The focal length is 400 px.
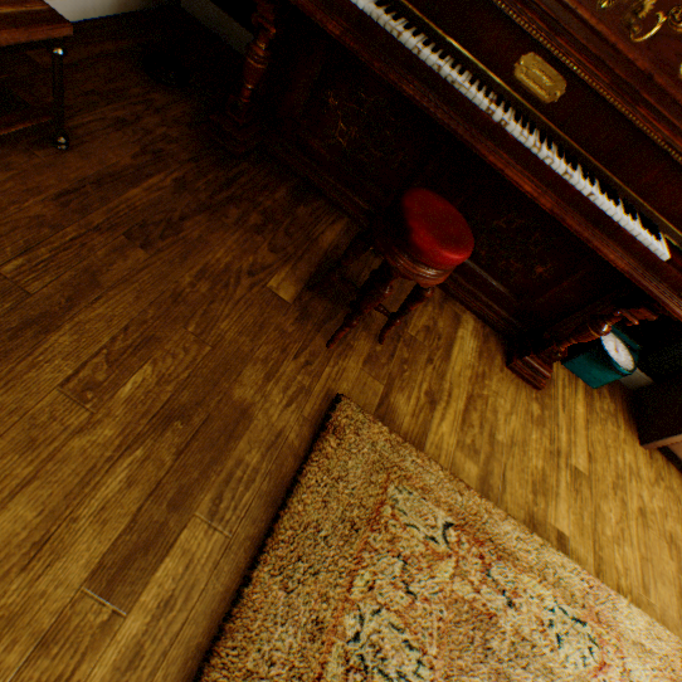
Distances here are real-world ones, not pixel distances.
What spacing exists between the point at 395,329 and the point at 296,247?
72 cm

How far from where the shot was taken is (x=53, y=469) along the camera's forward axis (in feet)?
3.93

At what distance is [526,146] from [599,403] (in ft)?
6.71

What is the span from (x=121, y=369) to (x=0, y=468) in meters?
0.45

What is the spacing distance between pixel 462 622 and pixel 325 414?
3.08 feet

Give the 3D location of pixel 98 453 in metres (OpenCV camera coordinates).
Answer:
(-0.79, 0.37, 1.28)

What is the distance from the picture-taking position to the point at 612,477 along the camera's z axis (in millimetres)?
2606

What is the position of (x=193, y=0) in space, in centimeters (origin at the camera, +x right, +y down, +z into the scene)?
(-107, -246, 279)

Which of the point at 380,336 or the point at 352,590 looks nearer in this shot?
the point at 352,590

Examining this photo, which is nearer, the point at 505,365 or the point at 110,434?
the point at 110,434

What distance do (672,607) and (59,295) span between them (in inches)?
132

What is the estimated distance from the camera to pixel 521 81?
5.82 ft

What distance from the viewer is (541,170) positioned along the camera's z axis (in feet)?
5.78

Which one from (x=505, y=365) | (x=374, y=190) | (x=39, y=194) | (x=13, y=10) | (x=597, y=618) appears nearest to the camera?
(x=13, y=10)

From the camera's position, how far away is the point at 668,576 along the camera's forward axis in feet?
7.90

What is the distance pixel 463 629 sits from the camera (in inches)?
62.6

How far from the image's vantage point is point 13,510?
1.11 m

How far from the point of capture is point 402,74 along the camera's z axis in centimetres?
168

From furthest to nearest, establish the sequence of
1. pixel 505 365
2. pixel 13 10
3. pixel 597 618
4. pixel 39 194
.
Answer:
1. pixel 505 365
2. pixel 597 618
3. pixel 39 194
4. pixel 13 10

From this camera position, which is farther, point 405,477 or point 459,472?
point 459,472

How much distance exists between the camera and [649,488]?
2749mm

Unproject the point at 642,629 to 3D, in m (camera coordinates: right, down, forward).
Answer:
(1.44, 1.38, 2.06)

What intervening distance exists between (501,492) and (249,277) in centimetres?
165
